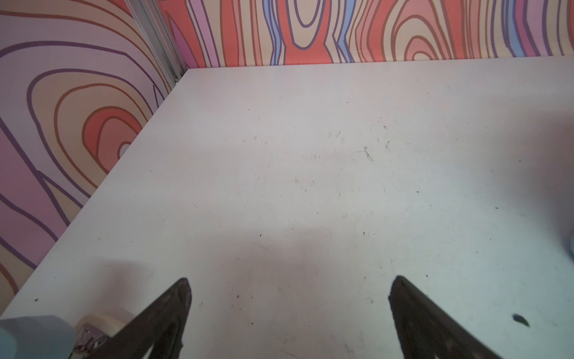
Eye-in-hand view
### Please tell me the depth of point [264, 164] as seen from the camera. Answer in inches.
9.2

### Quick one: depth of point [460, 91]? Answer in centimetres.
28.3

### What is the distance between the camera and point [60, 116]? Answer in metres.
0.248

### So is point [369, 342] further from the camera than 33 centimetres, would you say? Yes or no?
no

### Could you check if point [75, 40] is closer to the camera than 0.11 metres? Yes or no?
no

